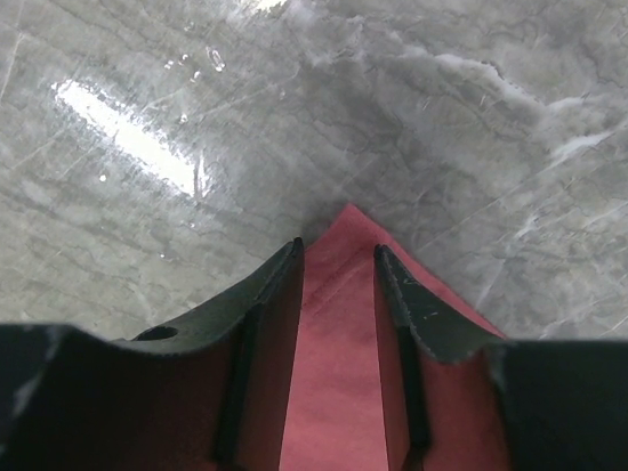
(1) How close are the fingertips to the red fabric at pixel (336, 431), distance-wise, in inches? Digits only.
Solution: 3.4
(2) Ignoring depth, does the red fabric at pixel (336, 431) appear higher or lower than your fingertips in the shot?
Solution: lower
